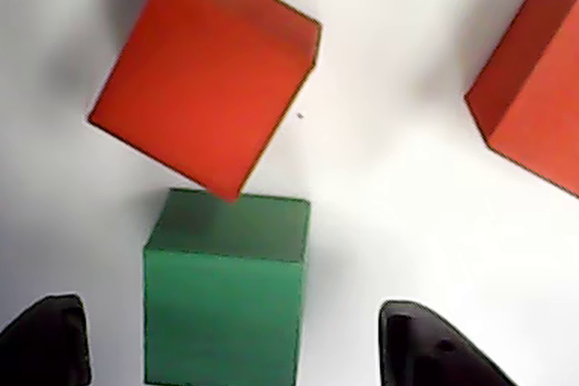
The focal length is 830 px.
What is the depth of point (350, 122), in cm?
11.7
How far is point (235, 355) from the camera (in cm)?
10.6
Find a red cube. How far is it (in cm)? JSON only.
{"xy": [207, 73], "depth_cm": 9.4}
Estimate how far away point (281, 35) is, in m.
0.096
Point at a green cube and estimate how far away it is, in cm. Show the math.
Location: (226, 293)
Opposite edges: (143, 285), (303, 299)
Span in pixels = sqrt((303 - 143)^2 + (299 - 285)^2) = 161 px
Physical span: about 2.0 cm
Distance from the camera = focal length * physical span / span in pixels = 830 * 2.0 / 161 = 10.3 cm
